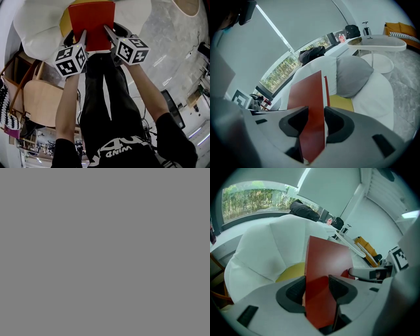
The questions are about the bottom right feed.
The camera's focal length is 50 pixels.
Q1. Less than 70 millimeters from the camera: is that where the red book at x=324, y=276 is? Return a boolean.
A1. False

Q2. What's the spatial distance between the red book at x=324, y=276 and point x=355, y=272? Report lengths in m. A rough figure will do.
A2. Approx. 0.09 meters

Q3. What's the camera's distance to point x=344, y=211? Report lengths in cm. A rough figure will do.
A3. Approx. 133 centimeters

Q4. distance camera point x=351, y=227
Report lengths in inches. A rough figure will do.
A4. Approx. 80 inches

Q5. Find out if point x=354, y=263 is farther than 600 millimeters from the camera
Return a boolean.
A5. True

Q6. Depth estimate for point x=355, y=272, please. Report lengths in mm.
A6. Approx. 108 millimeters

